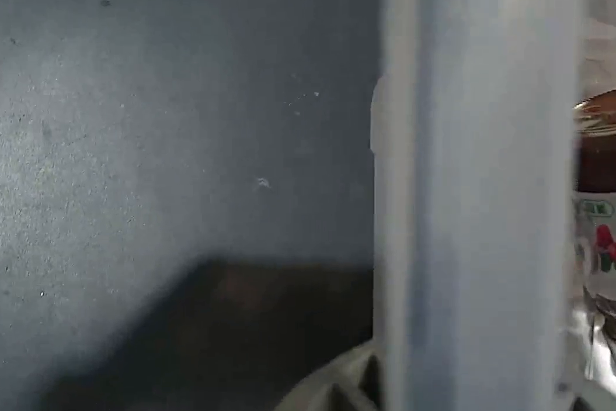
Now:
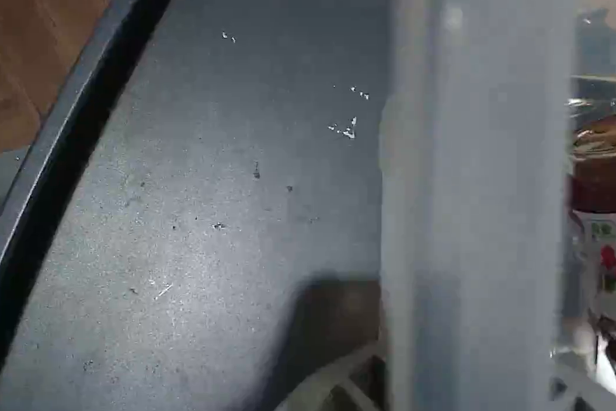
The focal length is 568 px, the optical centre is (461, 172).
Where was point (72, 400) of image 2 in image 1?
out of view
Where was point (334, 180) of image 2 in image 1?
out of view
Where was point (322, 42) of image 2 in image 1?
out of view
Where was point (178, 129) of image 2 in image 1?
out of view
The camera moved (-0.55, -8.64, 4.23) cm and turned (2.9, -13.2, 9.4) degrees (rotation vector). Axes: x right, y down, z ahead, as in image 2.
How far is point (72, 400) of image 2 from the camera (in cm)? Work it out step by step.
Match in image 1: out of view, so can't triangulate
Depth ≈ 27.2 cm
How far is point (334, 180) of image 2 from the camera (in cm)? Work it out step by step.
Match in image 1: out of view, so can't triangulate
Depth ≈ 38.3 cm
